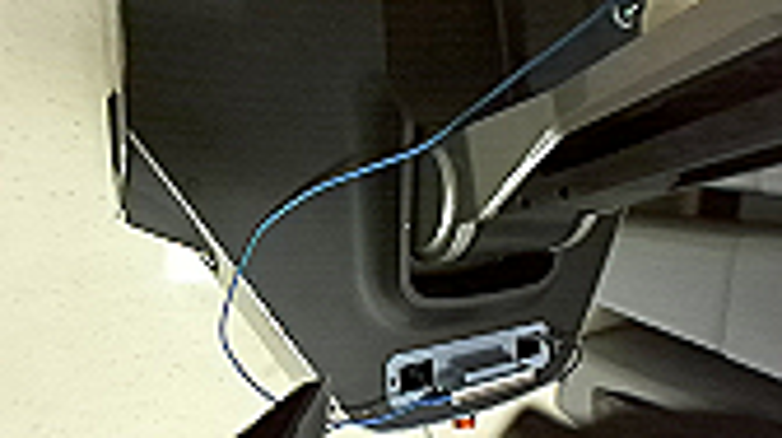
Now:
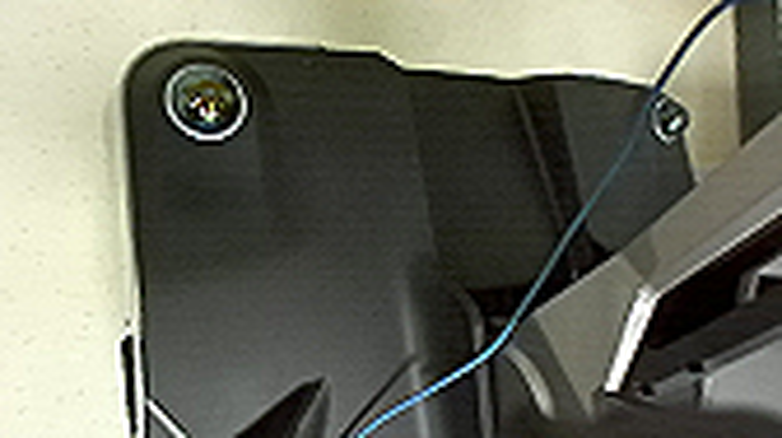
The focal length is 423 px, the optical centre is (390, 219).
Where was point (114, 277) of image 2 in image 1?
[102, 96]
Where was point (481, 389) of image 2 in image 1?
[404, 174]
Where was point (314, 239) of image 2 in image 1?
[277, 38]
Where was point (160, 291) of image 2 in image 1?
[141, 53]
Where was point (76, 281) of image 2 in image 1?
[67, 95]
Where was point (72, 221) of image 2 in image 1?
[62, 37]
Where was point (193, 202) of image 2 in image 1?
out of view
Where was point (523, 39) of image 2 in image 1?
out of view
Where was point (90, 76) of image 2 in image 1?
out of view
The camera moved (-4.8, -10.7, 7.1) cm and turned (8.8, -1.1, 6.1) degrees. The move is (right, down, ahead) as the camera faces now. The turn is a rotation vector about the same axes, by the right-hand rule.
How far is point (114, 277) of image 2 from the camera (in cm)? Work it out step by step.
Match in image 1: (102, 96)
Lens distortion: small
Without the rotation = (102, 96) rotated by (-8.8, 1.1, -6.1) degrees = (113, 194)
Parallax in y = 194 − 277 = -83 px
Pixels from centre = 194 − 219 = -25 px
Depth = (focal length × move down − pixels from centre × move ahead) / parallax = (423 × (-10.7) − (-25) × 7.1) / (-83) = (-4526.1 − (-177.5)) / (-83) = -4348.6 / (-83) = 52.4 cm
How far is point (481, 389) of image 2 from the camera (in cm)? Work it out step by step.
Match in image 1: (404, 174)
Lens distortion: small
Without the rotation = (404, 174) rotated by (-8.8, 1.1, -6.1) degrees = (411, 237)
Parallax in y = 237 − 389 = -152 px
Pixels from centre = 237 − 219 = 18 px
Depth = (focal length × move down − pixels from centre × move ahead) / parallax = (423 × (-10.7) − 18 × 7.1) / (-152) = (-4526.1 − 127.8) / (-152) = -4653.9 / (-152) = 30.6 cm
